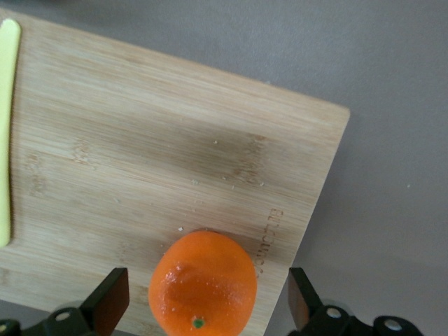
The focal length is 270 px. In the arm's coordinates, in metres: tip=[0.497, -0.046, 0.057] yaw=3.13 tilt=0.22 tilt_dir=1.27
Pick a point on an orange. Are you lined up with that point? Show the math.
Orange: at (203, 290)
Going straight down, the gripper lands at: (209, 270)
Error right in the image ~ -0.004 m
Error up in the image ~ -0.011 m
Image right, in the arm's axes = (cos(yaw), sin(yaw)) = (cos(3.13), sin(3.13)) = (-1.000, 0.012)
Image up, in the arm's axes = (-sin(yaw), cos(yaw)) = (-0.012, -1.000)
Move = error right * image right + error up * image up = -0.004 * (-1.000, 0.012) + (-0.011) * (-0.012, -1.000) = (0.004, 0.011) m
Target = tip + move = (0.497, -0.046) + (0.004, 0.011) = (0.501, -0.035) m
Distance to move = sqrt(0.004**2 + 0.011**2) = 0.012 m
Lined up (within 0.02 m)? 0.012 < 0.02, so yes
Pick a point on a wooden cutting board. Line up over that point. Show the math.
Wooden cutting board: at (142, 147)
Going straight down, the gripper lands at: (209, 270)
Error right in the image ~ -0.052 m
Error up in the image ~ 0.067 m
Image right, in the arm's axes = (cos(yaw), sin(yaw)) = (cos(3.13), sin(3.13)) = (-1.000, 0.012)
Image up, in the arm's axes = (-sin(yaw), cos(yaw)) = (-0.012, -1.000)
Move = error right * image right + error up * image up = -0.052 * (-1.000, 0.012) + 0.067 * (-0.012, -1.000) = (0.051, -0.068) m
Target = tip + move = (0.497, -0.046) + (0.051, -0.068) = (0.548, -0.114) m
Distance to move = sqrt(0.051**2 + (-0.068)**2) = 0.085 m
Already lined up (within 0.02 m)? 0.085 >= 0.02, so no
